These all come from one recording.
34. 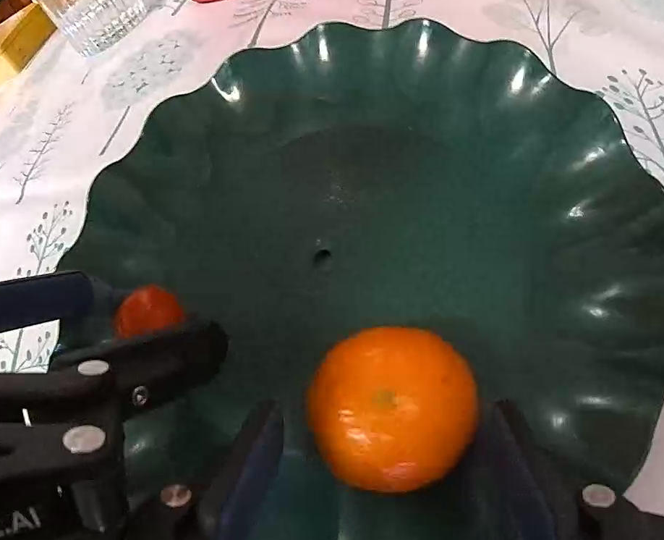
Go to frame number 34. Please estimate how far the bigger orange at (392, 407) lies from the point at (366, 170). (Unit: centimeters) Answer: 10.3 cm
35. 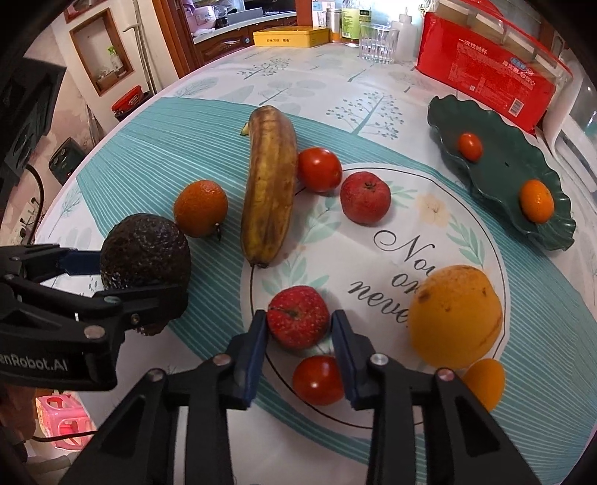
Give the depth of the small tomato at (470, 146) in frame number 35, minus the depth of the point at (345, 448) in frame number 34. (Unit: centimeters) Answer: 5.5 cm
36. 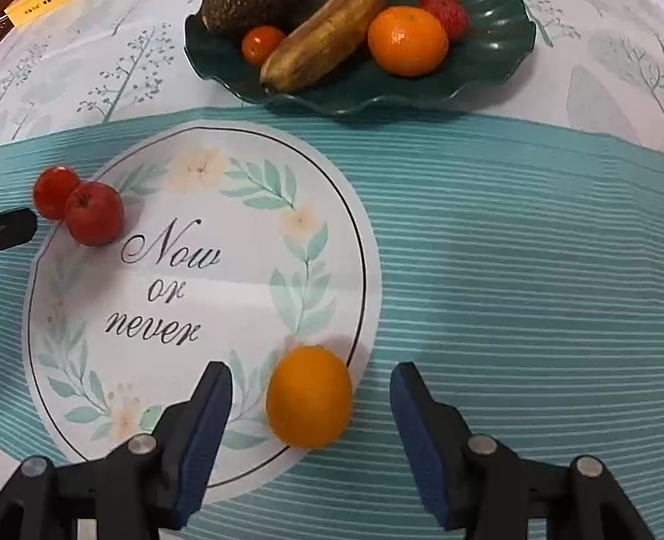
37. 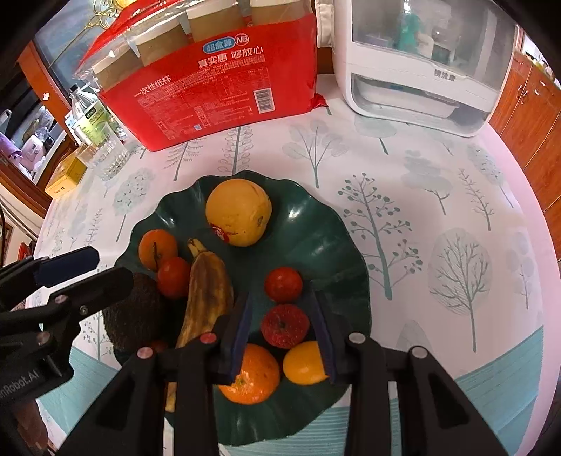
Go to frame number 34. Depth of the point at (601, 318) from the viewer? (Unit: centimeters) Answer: 11.9 cm
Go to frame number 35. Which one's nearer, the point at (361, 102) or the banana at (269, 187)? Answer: the banana at (269, 187)
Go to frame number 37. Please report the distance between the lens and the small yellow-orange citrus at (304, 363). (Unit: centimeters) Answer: 11.9 cm
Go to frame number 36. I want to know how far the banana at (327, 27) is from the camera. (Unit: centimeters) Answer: 17.4 cm
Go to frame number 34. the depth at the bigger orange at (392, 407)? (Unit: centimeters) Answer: 10.2 cm
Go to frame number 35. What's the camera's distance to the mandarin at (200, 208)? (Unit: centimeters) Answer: 13.1 cm
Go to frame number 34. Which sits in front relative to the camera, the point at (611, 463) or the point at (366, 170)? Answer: the point at (611, 463)
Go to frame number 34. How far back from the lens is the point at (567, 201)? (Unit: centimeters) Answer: 14.0 cm
